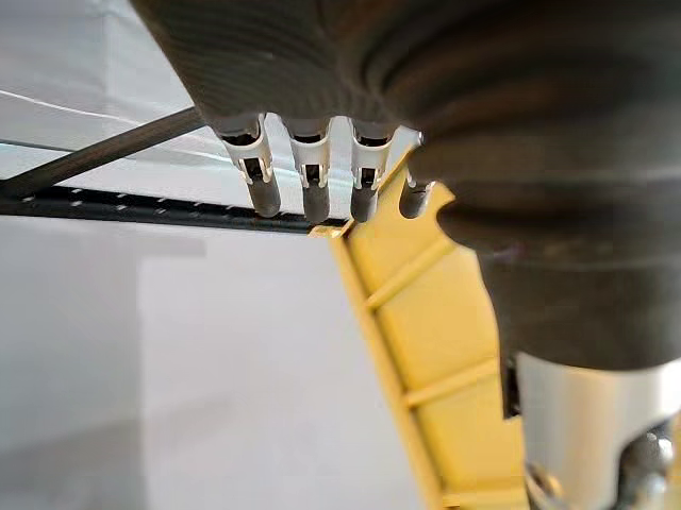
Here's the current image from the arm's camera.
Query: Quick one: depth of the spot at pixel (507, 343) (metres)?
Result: 0.069 m.
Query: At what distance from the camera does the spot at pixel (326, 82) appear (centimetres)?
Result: 7.8 cm.
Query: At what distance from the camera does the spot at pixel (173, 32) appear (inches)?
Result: 2.5 in.
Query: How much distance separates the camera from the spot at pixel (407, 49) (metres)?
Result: 0.057 m.
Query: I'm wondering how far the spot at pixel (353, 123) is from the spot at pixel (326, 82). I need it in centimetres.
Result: 3.3 cm.
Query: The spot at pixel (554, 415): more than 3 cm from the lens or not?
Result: Yep.
